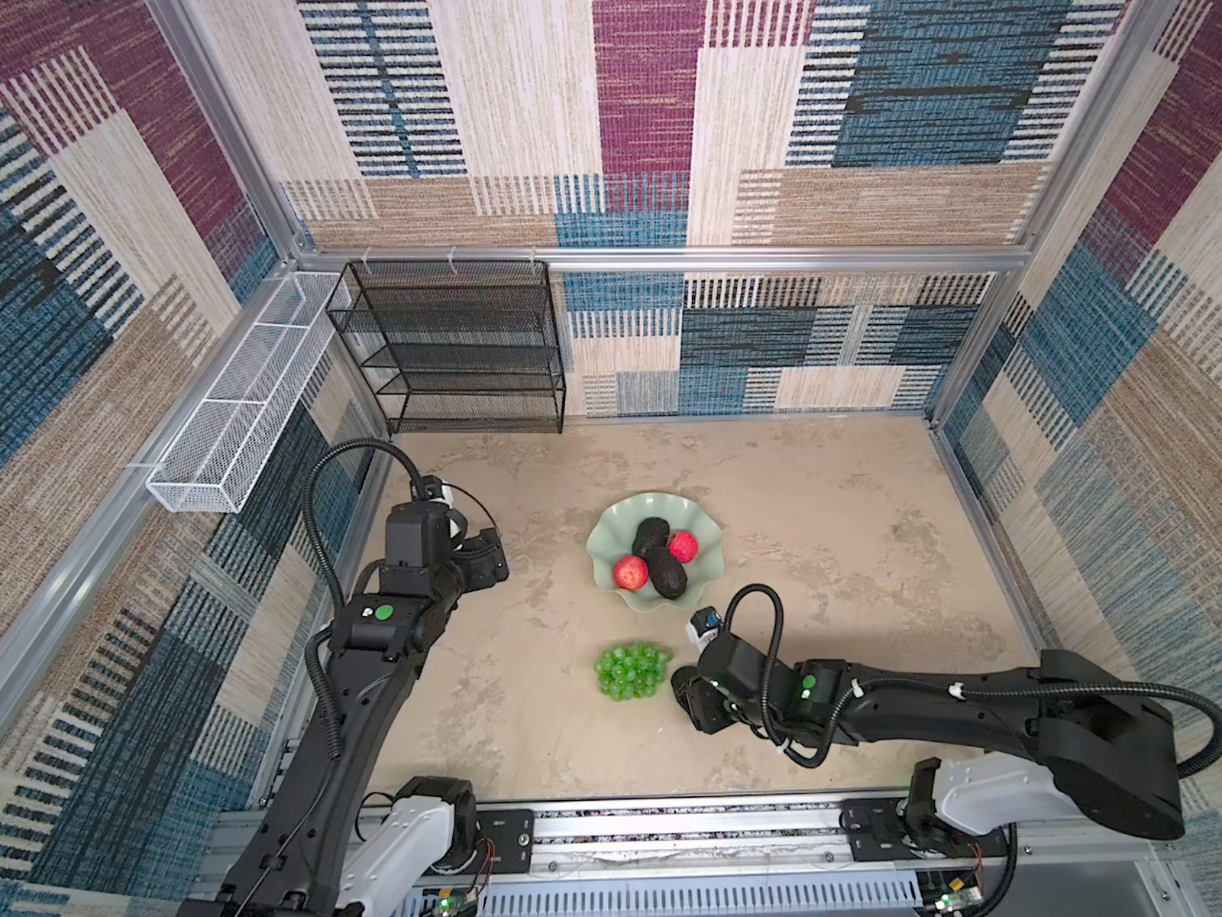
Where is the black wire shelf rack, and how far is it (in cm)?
(471, 345), 112.3 cm
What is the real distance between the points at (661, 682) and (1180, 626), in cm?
66.4
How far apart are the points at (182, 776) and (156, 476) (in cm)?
37.9
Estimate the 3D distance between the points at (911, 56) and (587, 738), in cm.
102.8
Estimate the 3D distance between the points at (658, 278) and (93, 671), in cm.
92.0
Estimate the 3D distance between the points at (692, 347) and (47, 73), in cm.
90.2
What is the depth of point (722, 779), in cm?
80.0
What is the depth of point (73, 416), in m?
0.585
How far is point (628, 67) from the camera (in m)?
0.762
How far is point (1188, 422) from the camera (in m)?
0.695
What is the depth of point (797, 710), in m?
0.601
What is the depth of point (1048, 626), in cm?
95.6
